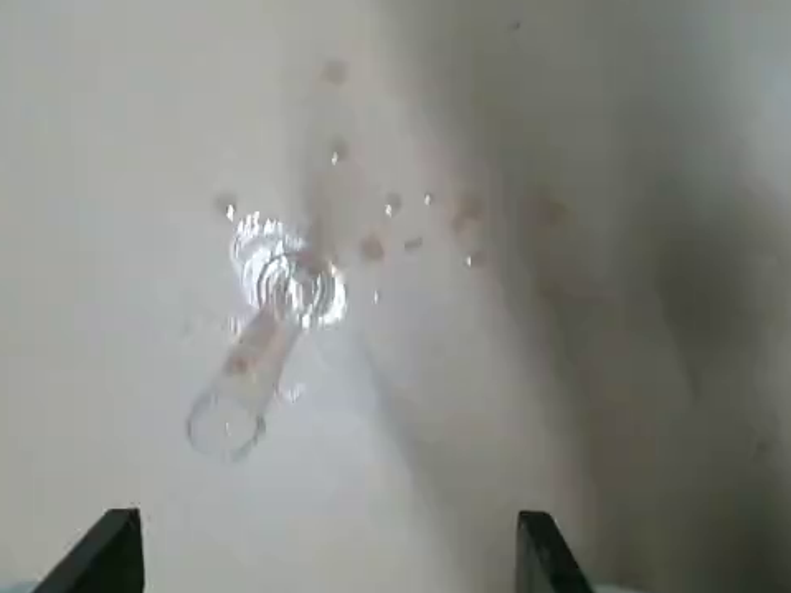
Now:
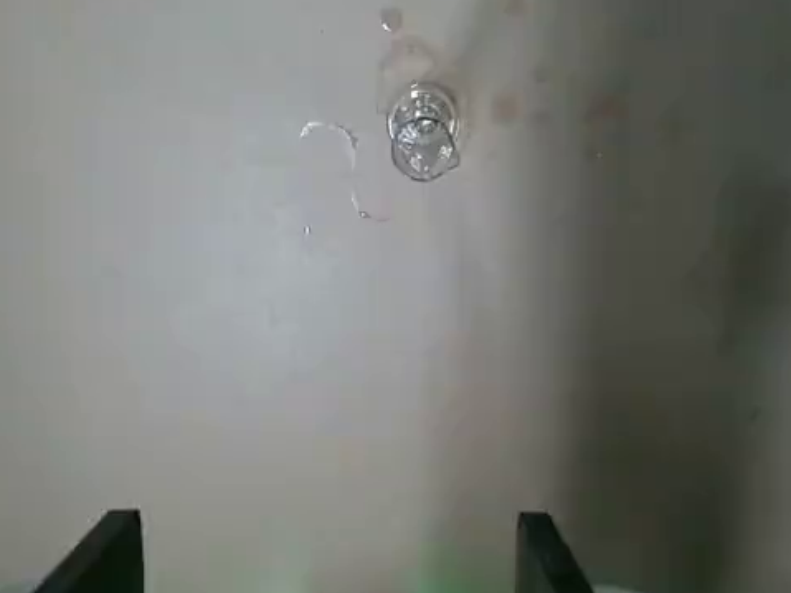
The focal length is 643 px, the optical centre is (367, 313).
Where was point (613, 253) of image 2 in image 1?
[541, 345]
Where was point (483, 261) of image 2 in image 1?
[412, 398]
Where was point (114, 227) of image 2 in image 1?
[45, 484]
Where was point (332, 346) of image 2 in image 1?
[298, 526]
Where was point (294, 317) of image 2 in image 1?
[250, 511]
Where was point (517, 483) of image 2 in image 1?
out of view
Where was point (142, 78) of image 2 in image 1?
[17, 341]
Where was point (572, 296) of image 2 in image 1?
[517, 400]
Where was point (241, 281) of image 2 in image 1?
[185, 495]
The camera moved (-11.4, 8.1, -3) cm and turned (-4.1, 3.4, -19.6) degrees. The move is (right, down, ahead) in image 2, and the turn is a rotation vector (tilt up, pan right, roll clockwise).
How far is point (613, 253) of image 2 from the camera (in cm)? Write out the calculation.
Same point in image 1: (541, 345)
Lens distortion: small
With the camera's turn undone = (541, 345) rotated by (4.1, -3.4, 19.6) degrees = (488, 349)
Shift in x = 488 - 613 = -125 px
Pixels from centre = 488 - 367 = 121 px
Depth = (focal length * move right - pixels from centre * move ahead) / shift = (643 * (-11.4) - 121 * (-3)) / (-125) = (-7330.2 - (-363)) / (-125) = -6967.2 / (-125) = 55.7 cm
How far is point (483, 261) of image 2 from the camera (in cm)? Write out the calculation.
Same point in image 1: (412, 398)
Lens distortion: small
With the camera's turn undone = (412, 398) rotated by (4.1, -3.4, 19.6) degrees = (351, 356)
Shift in x = 351 - 483 = -132 px
Pixels from centre = 351 - 367 = -16 px
Depth = (focal length * move right - pixels from centre * move ahead) / shift = (643 * (-11.4) - (-16) * (-3)) / (-132) = (-7330.2 - 48) / (-132) = -7378.2 / (-132) = 55.9 cm
